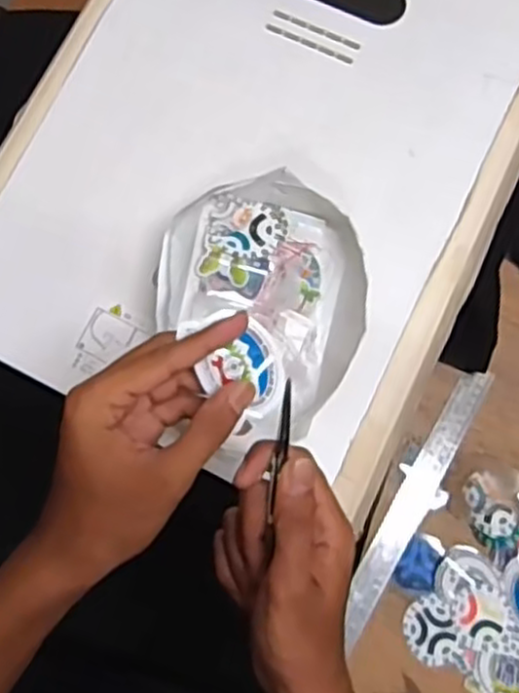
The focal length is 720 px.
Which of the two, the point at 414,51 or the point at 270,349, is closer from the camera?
the point at 270,349

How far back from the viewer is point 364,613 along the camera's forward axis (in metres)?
0.71

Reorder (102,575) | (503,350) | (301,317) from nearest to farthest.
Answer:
1. (102,575)
2. (301,317)
3. (503,350)

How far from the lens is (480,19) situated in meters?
0.61

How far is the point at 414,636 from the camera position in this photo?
0.71 meters

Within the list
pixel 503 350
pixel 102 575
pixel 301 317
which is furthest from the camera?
pixel 503 350

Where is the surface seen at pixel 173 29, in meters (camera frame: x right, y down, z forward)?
(-0.075, -0.280, 0.607)

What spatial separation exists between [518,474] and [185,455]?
1.525 feet

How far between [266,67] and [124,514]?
1.345ft

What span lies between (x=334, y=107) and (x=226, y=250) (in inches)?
6.30

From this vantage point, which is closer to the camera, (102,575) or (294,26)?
(102,575)

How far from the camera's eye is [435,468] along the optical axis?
733 millimetres

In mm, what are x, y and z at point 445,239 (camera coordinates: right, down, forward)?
(149, -87, 589)

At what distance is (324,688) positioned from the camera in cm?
39.6

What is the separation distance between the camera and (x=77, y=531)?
0.36 m

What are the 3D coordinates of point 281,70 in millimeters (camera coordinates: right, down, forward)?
(20, -237, 602)

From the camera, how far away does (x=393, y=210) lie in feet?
1.94

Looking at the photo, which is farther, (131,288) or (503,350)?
(503,350)

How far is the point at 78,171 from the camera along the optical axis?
0.59 metres

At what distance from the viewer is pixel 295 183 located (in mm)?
545

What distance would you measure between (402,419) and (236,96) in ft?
0.98

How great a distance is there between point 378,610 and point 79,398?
18.04 inches

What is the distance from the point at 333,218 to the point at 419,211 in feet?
0.25
